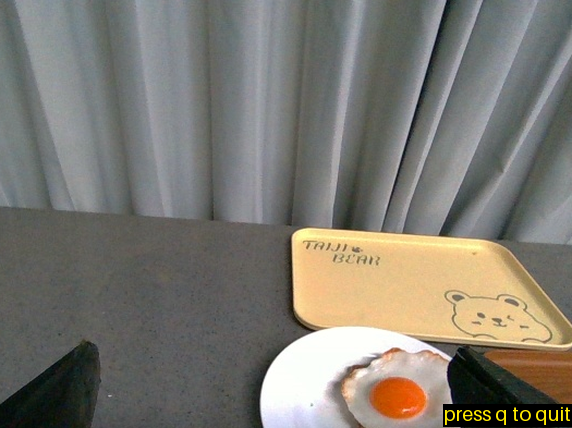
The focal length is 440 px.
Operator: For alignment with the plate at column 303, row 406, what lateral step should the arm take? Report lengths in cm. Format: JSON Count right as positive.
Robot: {"right_cm": 5.4}
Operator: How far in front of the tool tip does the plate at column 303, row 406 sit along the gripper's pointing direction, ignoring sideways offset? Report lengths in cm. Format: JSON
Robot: {"result_cm": 19.0}
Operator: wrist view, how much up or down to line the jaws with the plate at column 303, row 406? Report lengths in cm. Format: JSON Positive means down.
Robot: {"down_cm": 22.7}
